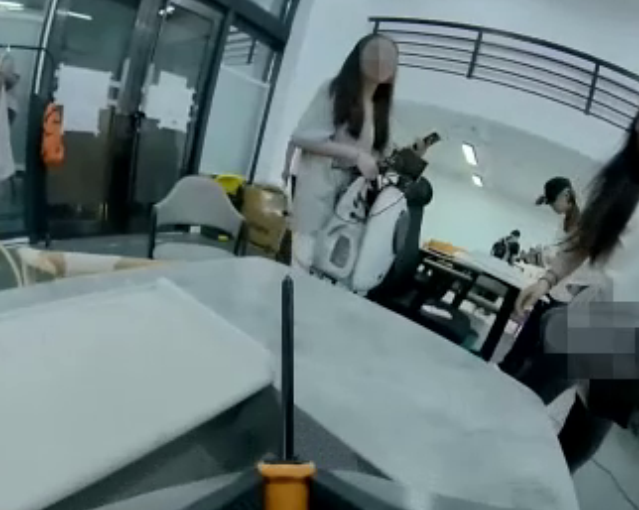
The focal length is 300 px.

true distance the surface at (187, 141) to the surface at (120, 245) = 1.30 m.
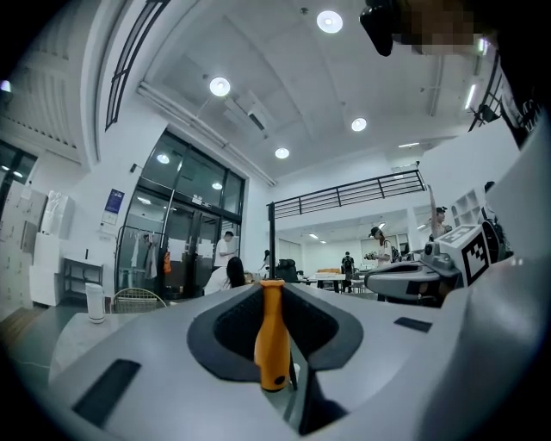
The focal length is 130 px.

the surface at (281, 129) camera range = 4.28 m.
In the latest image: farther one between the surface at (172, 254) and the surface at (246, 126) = The surface at (246, 126).
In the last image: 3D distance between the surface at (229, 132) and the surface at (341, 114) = 4.08 m.
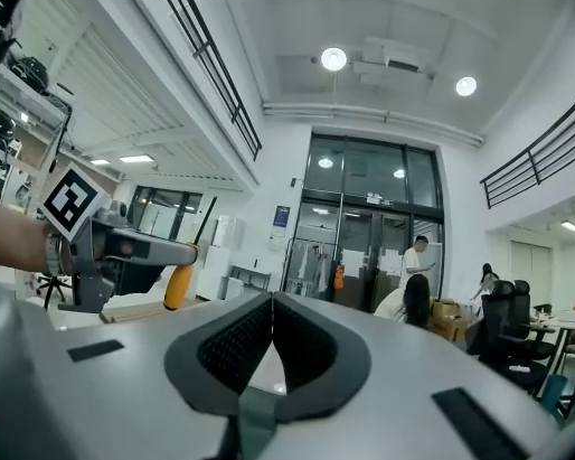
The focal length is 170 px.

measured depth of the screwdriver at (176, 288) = 0.20 m.
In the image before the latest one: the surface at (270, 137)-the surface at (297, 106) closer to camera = The surface at (297, 106).
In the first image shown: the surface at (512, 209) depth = 6.86 m.
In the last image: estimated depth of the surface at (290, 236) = 3.38 m.
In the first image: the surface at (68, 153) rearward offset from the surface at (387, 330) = 1.56 m.
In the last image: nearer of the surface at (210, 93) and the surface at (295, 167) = The surface at (210, 93).
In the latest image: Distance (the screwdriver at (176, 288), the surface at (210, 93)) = 2.30 m.
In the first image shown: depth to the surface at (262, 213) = 3.33 m.
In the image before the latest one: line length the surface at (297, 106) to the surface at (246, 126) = 1.82 m.
